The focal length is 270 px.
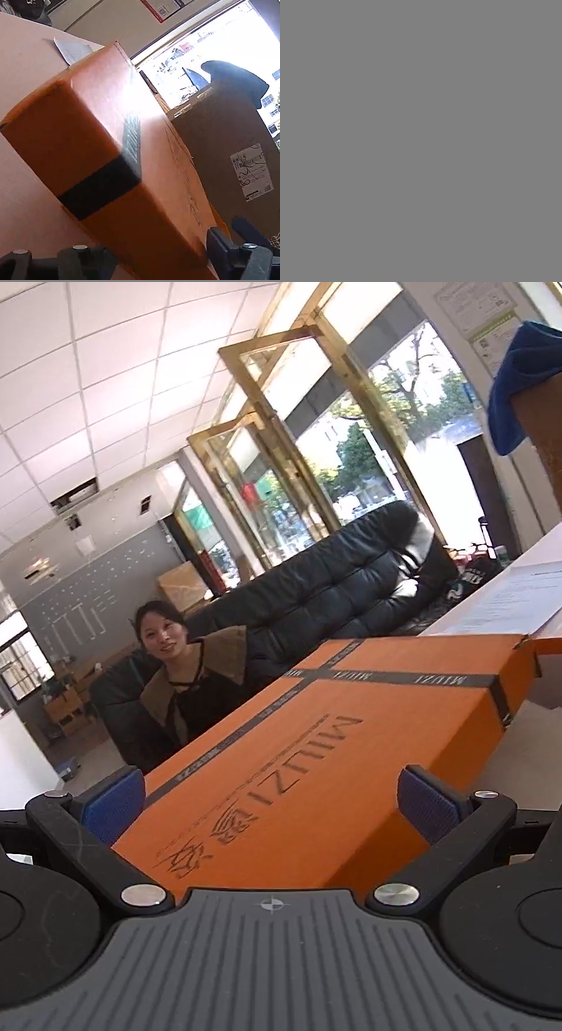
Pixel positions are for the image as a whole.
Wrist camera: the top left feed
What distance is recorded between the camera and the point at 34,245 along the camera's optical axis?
240mm

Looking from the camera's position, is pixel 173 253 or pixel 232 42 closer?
pixel 173 253

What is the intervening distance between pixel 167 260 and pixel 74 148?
0.06m

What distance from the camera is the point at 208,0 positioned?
164.7 centimetres

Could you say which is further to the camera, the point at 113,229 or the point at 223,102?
the point at 223,102

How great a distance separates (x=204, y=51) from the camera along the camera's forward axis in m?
3.36

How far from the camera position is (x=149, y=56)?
79.99 inches

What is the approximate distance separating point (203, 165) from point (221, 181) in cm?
5.8

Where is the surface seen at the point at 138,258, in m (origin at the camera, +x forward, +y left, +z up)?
(0.110, 0.001, -0.051)

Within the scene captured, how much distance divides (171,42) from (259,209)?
1726 mm

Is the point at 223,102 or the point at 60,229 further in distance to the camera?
the point at 223,102

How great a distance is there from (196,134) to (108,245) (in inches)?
19.45

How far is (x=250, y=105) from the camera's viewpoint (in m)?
0.55

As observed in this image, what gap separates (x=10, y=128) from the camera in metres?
0.09

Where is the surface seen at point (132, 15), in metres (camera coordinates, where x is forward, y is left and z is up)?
(1.758, 0.067, 0.862)

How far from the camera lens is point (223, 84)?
0.56 m

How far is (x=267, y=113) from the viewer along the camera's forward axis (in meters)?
3.44

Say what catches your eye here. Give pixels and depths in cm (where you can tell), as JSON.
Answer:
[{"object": "tall cardboard carton", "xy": [227, 144], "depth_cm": 57.9}, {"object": "white paper", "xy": [71, 50]}]
